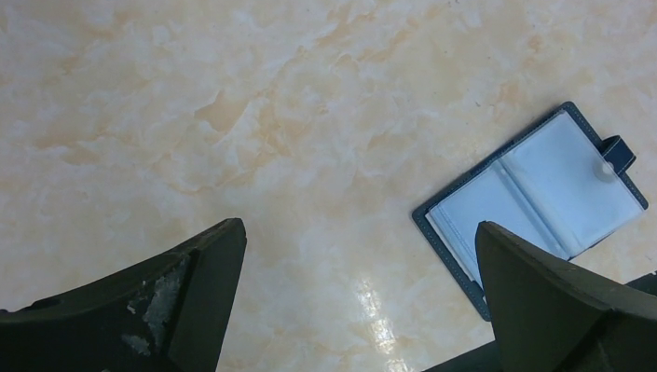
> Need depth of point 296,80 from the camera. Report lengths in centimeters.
~32.0 centimeters
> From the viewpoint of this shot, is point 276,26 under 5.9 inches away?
No
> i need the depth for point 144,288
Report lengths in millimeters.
~87 millimeters
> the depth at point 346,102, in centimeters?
~31.8 centimeters
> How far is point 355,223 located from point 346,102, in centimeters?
~9.6 centimeters
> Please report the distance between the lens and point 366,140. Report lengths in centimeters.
~31.6 centimeters
